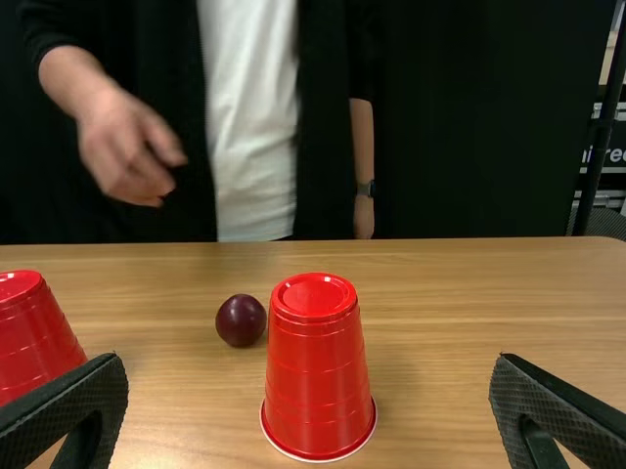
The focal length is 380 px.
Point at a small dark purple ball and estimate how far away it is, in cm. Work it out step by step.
Location: (241, 321)
Opposite edges: (223, 303), (260, 340)
Size in pixels = sqrt((260 - 223)**2 + (340 - 303)**2) = 52 px
Physical size ~ 5.5 cm
Distance from the camera = focal length * physical size / size in pixels = 380 * 5.5 / 52 = 40.2 cm
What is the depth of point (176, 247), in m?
0.636
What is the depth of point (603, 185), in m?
2.005
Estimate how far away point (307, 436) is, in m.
0.270
